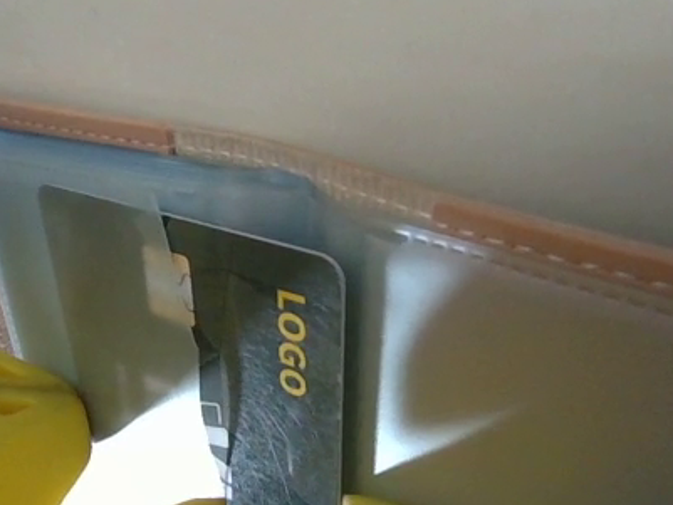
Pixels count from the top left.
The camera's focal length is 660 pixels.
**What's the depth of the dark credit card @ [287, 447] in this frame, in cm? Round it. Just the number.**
9

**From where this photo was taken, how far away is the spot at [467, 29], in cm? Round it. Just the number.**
7

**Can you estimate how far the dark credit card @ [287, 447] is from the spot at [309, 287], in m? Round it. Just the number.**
0.03

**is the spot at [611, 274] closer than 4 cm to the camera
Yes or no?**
No

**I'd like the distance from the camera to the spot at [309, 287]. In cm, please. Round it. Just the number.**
8

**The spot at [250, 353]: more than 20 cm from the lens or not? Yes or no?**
No

